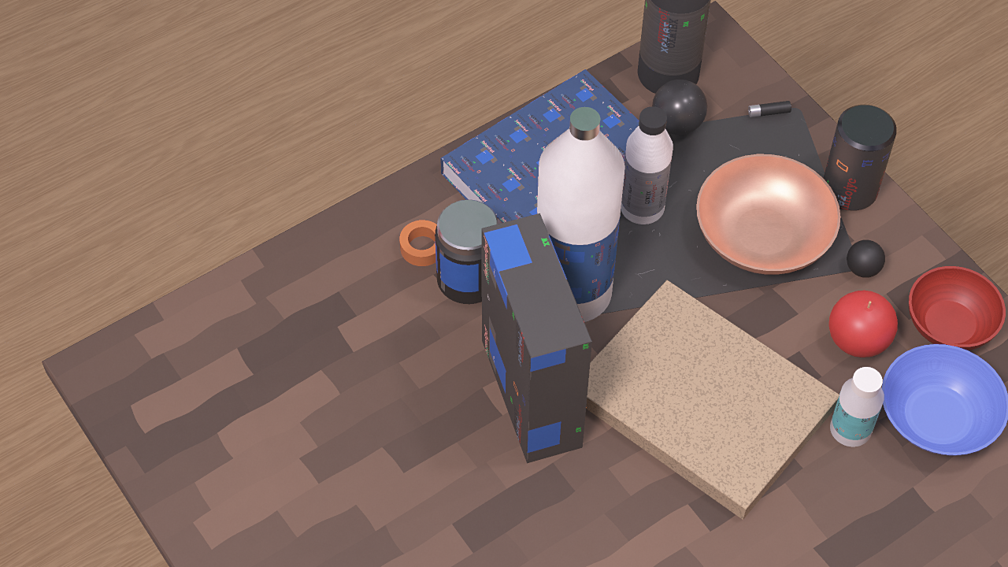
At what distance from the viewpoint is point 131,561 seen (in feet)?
9.28

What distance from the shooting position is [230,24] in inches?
134.92

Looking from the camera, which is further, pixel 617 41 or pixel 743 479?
pixel 617 41

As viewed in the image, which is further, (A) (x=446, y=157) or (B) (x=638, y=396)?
(A) (x=446, y=157)

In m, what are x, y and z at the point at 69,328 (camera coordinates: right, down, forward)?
(-0.728, 0.076, 3.058)

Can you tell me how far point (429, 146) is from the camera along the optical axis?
3.27 meters

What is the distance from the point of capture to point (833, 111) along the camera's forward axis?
130.86 inches

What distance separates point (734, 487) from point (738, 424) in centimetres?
7.5

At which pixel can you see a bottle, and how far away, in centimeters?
(857, 408), 189.1 centimeters

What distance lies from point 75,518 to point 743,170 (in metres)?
1.31

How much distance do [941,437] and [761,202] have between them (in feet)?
1.15

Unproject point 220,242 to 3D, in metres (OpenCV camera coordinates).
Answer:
(-0.491, -0.072, 3.157)

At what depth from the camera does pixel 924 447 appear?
191.0 cm

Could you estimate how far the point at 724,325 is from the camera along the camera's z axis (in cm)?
200.5

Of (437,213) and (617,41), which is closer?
(437,213)

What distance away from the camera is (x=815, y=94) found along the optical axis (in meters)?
3.35

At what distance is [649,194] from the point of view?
2062 millimetres

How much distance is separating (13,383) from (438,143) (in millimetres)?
850
